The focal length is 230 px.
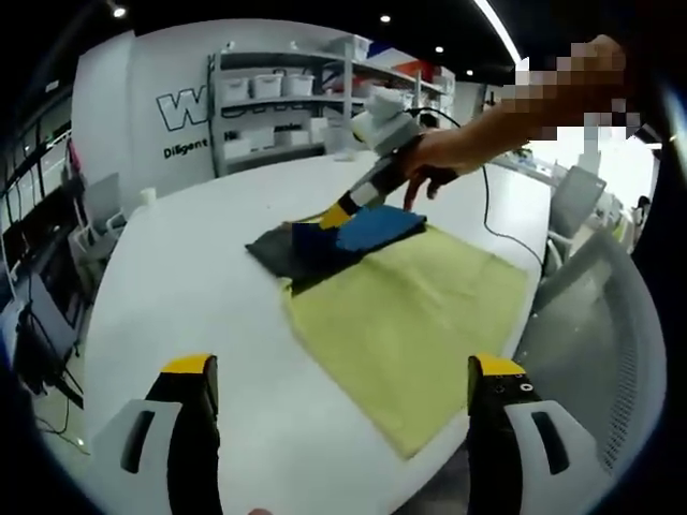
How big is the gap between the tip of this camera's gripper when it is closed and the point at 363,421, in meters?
0.099

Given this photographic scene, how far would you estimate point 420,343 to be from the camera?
22.8 centimetres

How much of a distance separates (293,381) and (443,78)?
18.076ft

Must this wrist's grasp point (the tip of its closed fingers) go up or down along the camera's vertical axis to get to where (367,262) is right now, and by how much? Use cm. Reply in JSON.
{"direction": "up", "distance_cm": 4.2}

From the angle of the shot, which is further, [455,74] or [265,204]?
[455,74]

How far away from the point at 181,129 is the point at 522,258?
2854mm

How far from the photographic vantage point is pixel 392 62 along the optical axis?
305.2 centimetres

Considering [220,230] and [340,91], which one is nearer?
[220,230]

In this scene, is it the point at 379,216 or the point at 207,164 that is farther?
the point at 207,164

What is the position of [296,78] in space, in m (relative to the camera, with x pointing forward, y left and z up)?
(1.746, 0.521, 1.802)

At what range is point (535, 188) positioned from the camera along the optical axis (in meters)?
1.003

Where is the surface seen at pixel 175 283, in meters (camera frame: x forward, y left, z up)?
(0.297, 0.286, -0.044)

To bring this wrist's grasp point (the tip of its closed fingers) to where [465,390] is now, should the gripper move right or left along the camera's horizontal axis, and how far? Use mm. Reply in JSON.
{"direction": "right", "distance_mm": 118}

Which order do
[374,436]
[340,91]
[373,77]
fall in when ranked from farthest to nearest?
[373,77]
[340,91]
[374,436]

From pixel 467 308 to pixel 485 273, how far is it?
10.4cm

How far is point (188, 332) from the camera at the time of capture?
22.5cm

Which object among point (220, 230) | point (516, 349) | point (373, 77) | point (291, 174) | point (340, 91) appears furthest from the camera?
point (373, 77)

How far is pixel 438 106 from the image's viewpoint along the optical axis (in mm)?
3453

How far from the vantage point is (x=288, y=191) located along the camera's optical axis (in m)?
0.667

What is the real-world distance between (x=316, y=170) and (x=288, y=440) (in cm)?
93.4

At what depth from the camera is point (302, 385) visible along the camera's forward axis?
0.617ft

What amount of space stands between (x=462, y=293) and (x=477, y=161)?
18.0cm

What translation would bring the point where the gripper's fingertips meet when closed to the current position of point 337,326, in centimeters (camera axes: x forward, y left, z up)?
(12.5, 0.9, -2.8)

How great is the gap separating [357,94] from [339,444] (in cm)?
342.4

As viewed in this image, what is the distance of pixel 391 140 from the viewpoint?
238 millimetres

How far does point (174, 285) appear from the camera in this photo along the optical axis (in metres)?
0.293

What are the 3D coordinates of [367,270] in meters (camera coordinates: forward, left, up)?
(0.335, -0.028, -0.020)
